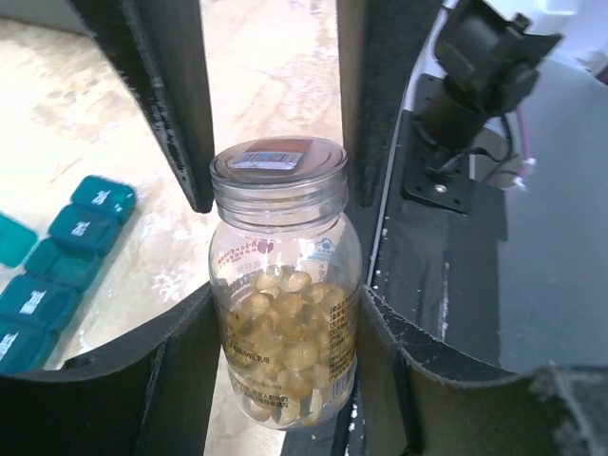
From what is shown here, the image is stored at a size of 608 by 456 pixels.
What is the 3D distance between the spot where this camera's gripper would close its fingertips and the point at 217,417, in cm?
14.4

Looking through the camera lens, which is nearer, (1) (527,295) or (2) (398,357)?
(2) (398,357)

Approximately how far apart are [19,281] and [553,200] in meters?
0.48

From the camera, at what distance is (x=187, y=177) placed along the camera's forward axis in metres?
0.09

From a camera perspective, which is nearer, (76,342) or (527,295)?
(76,342)

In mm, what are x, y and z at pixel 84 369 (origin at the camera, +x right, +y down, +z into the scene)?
(-41, 25, 67)

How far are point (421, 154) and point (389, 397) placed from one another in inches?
13.47

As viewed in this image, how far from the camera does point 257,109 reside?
387 mm

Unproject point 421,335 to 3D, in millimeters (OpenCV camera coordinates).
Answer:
(28, 26, 93)

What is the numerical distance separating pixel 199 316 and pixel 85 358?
0.04 metres

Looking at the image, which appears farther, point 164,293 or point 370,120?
point 164,293

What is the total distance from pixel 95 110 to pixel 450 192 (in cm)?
35.0

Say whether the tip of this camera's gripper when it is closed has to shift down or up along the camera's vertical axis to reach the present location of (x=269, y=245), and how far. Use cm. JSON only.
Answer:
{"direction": "up", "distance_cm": 2.0}

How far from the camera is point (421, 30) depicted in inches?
2.72

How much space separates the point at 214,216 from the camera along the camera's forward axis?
31.3cm

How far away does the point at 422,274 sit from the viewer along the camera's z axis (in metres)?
0.32

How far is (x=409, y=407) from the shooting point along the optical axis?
66 mm

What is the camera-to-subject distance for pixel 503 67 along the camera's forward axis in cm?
28.8

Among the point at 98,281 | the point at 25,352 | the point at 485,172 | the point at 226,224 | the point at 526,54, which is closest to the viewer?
the point at 226,224

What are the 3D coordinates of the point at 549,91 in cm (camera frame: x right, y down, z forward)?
(33.4, -19.4, 51.0)

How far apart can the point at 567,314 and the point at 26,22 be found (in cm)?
59.8

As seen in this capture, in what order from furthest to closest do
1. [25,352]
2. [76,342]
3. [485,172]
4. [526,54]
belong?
[485,172] > [526,54] > [76,342] > [25,352]

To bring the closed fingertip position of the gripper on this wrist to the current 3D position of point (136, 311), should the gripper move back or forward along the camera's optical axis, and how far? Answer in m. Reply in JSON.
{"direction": "forward", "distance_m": 0.114}

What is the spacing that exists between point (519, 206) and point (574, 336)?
0.444 ft

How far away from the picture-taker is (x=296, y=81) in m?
0.42

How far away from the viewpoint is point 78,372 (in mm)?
63

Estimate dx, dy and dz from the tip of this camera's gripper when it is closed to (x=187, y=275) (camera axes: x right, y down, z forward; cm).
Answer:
(-8.5, 1.0, 13.5)
